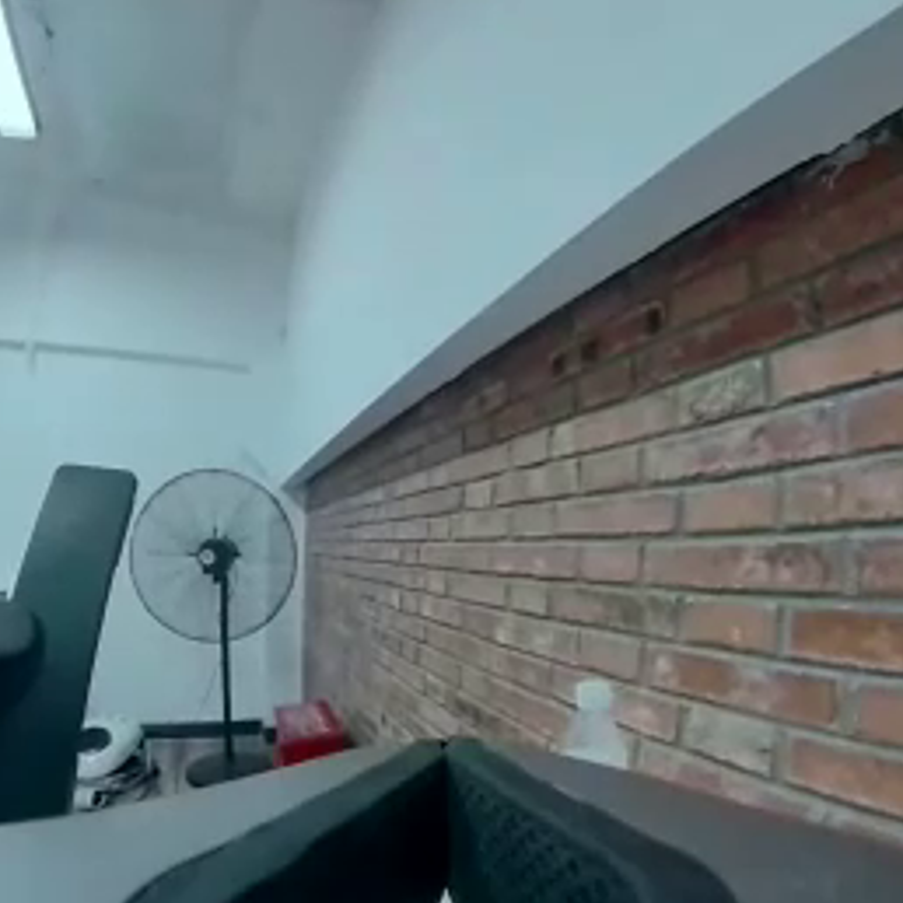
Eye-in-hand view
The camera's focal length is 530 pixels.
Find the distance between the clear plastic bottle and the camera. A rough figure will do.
0.44 meters
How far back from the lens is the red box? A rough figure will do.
1.52 meters
